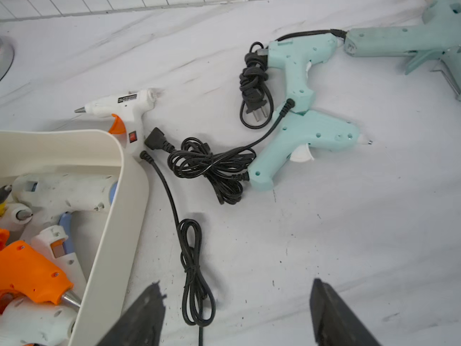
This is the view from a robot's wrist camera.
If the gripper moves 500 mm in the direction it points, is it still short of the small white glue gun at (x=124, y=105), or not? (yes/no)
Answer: No
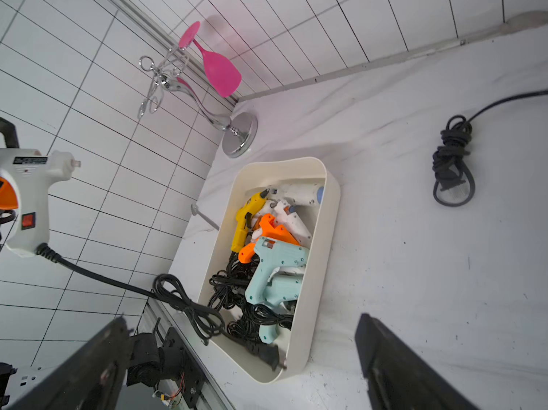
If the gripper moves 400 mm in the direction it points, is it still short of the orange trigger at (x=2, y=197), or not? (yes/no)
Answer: No
